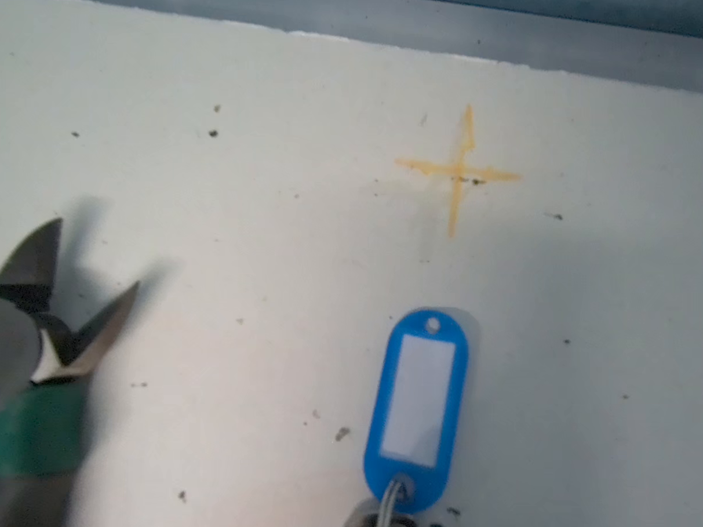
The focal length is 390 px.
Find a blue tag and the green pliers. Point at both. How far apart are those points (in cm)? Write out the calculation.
Blue tag: pixel (411, 440), depth: about 10.4 cm
Green pliers: pixel (1, 360), depth: about 9.9 cm
Difference across the image: about 10.5 cm
Depth difference = 10.4 - 9.9 = 0.5 cm
Distance = sqrt(difference across the image^2 + depth difference^2) = sqrt(10.5^2 + 0.5^2) = 10.5 cm
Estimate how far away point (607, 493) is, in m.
0.101
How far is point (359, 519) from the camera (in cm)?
10.3
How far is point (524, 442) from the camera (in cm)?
10.4
